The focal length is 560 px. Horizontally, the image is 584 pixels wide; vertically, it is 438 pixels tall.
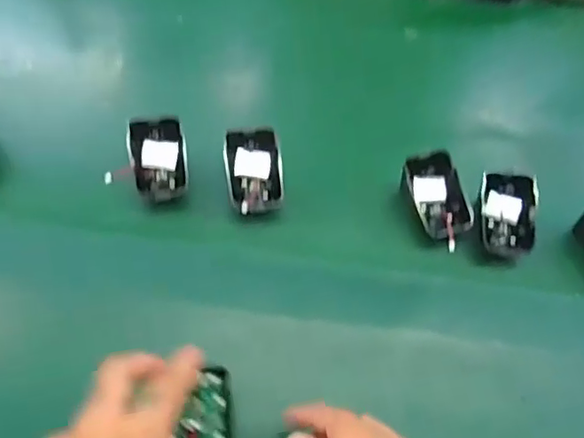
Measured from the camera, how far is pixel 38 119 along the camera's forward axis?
52.0 cm

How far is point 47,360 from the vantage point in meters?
0.480

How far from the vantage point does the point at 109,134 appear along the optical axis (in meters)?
0.544

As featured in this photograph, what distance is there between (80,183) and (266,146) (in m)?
0.179

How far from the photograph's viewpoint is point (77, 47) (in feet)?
2.853

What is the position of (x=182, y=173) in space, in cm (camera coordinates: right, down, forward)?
(-9.1, -3.6, 47.1)

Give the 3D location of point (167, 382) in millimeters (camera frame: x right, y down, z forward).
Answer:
(-68, 90, 302)

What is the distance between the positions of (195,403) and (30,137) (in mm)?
309

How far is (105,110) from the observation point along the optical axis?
0.549 m

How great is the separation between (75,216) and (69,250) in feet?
0.101

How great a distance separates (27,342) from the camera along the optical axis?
47.5cm

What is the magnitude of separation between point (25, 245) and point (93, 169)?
91 mm

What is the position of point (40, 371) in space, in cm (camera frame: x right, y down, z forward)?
(-21.4, 13.0, 47.4)

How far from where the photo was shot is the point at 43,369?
1.564ft

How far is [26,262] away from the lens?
1.600 feet

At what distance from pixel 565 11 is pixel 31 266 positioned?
689 millimetres

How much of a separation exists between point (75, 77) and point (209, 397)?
35.8 cm

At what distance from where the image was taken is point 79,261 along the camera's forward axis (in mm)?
511
